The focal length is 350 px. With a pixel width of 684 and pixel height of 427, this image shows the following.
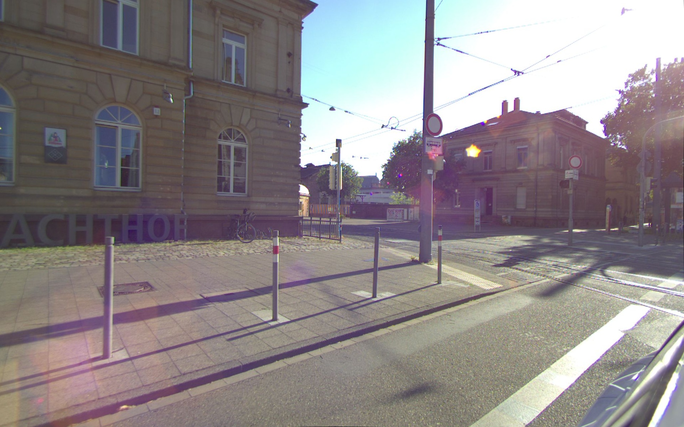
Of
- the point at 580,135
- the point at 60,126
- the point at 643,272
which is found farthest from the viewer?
the point at 580,135

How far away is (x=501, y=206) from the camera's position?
36.5 metres

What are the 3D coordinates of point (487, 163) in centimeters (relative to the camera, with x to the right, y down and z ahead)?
(1618, -482, 3819)

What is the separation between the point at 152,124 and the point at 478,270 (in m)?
11.1

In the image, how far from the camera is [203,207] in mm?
13574

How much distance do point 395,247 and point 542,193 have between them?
2667cm

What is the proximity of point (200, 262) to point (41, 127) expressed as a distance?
22.0 feet

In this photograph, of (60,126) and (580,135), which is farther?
(580,135)

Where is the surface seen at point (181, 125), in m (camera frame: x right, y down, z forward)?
(-5.55, -2.89, 12.56)

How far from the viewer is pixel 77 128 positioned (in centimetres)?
1072

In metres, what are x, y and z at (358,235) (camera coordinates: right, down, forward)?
(1.10, 1.33, 18.56)

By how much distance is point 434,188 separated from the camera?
3480 cm

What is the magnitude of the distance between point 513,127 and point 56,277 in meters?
38.0

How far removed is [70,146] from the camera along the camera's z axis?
10636 mm

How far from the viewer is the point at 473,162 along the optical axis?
1534 inches

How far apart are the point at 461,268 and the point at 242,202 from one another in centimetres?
924

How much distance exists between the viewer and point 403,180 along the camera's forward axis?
35561 millimetres

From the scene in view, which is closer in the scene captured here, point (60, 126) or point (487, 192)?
point (60, 126)

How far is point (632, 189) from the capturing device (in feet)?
160

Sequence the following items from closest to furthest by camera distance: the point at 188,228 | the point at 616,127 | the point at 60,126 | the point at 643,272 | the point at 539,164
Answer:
the point at 643,272, the point at 60,126, the point at 188,228, the point at 539,164, the point at 616,127

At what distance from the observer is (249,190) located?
585 inches

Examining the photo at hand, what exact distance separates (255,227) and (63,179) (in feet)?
21.6

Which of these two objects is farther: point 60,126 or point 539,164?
point 539,164
